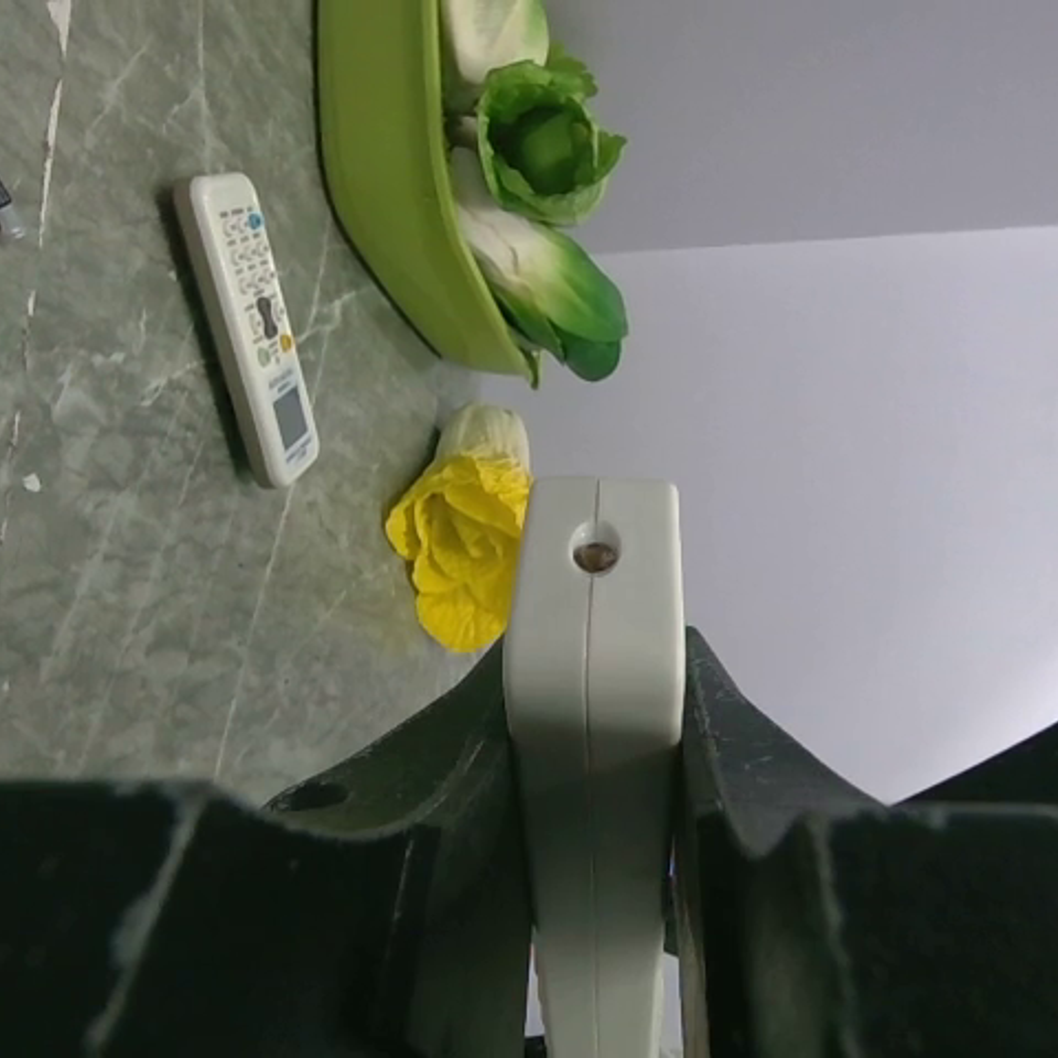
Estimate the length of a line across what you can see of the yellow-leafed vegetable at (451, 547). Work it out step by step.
True size ≈ 19.5 cm
Endpoints: (436, 638), (475, 405)
Size in the image = sqrt((475 - 436)^2 + (638 - 405)^2) = 236 px
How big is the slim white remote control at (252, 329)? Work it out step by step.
True size ≈ 12.8 cm
Endpoints: (211, 178), (293, 480)
Size in the image = sqrt((293 - 211)^2 + (480 - 178)^2) = 313 px
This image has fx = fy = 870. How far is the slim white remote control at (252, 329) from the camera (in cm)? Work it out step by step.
Distance from the camera = focal length * true size / size in the image = 870 * 12.8 / 313 = 35.6 cm
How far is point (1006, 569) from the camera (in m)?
0.887
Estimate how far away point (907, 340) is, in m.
0.941
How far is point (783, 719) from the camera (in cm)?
85.4
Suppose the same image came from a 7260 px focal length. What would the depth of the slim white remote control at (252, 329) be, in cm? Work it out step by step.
Distance from the camera = focal length * true size / size in the image = 7260 * 12.8 / 313 = 296.9 cm
